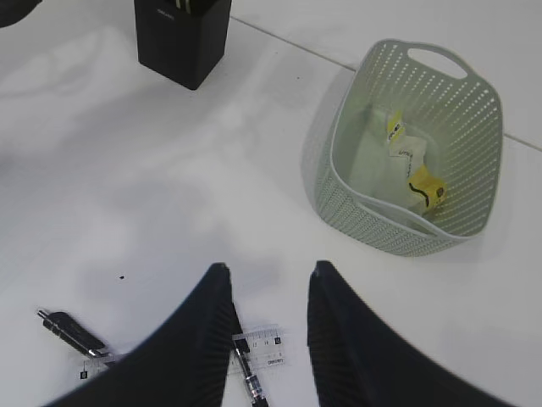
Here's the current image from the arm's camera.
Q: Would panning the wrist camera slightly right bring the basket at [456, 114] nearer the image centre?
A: yes
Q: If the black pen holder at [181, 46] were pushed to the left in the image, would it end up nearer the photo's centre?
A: no
